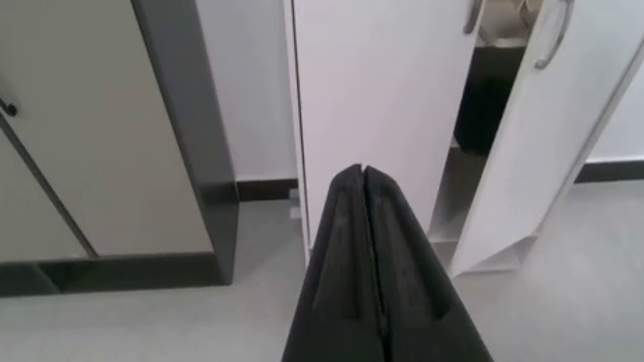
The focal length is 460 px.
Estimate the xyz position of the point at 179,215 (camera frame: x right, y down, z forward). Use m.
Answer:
(-0.281, 0.068, 0.899)

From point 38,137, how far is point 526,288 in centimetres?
108.1

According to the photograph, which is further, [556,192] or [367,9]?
[556,192]

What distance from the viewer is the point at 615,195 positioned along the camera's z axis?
4.232ft

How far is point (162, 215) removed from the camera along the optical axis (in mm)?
897

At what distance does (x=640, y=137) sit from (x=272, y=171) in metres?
1.020

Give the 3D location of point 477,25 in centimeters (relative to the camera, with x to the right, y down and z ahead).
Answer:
(21.8, -21.8, 64.8)

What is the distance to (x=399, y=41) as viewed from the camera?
0.656 meters

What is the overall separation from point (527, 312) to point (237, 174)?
31.83 inches

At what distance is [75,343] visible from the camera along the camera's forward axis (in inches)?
40.43

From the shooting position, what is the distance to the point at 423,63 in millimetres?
687

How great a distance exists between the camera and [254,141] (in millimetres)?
1161

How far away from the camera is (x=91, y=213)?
88.3cm

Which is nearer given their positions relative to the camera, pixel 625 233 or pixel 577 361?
pixel 577 361

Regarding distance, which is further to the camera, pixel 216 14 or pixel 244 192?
pixel 244 192

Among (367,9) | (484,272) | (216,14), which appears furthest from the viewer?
(484,272)

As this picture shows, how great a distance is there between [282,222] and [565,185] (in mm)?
692

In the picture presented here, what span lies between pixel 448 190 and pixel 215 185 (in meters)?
0.550

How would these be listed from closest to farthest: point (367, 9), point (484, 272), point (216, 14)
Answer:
point (367, 9) < point (216, 14) < point (484, 272)

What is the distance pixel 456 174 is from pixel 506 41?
0.445 metres

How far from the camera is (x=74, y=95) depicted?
0.687 m

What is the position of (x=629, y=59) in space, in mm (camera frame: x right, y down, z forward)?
(474, -188, 705)

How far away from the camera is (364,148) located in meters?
0.805
